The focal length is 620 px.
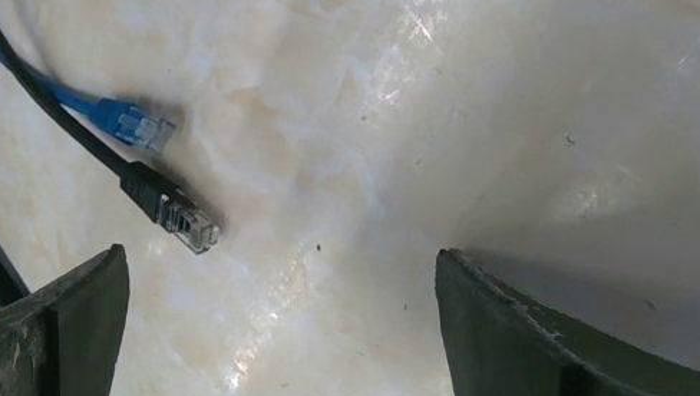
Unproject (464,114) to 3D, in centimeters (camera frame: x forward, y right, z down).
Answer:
(14.4, 2.6, -1.9)

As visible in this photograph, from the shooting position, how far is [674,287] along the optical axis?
12.6 cm

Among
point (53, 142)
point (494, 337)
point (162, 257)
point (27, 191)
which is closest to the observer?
point (494, 337)

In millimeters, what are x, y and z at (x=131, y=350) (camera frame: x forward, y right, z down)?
(256, -92, 64)

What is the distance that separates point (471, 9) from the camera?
0.137 m

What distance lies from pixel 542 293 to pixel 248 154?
94 millimetres

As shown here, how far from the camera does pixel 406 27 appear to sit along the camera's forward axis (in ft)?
0.485

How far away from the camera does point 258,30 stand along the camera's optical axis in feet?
0.576

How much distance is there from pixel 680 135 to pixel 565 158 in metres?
0.021

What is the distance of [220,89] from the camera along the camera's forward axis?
190 millimetres

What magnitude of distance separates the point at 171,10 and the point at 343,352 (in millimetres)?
121

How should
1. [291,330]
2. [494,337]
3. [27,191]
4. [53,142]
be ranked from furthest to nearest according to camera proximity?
[27,191]
[53,142]
[291,330]
[494,337]

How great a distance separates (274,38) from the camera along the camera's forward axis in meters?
0.173

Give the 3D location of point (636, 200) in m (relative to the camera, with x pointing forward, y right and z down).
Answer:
(0.126, 0.056, 0.000)

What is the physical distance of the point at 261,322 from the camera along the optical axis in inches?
7.93

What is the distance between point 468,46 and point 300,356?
108mm

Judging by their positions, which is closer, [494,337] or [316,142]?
[494,337]

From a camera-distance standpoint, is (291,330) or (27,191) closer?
(291,330)

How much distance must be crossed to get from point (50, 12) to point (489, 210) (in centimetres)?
19.7

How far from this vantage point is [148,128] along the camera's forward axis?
20.7cm

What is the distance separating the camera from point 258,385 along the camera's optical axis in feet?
0.688

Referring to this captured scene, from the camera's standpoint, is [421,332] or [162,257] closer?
[421,332]

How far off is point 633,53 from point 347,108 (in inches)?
2.71
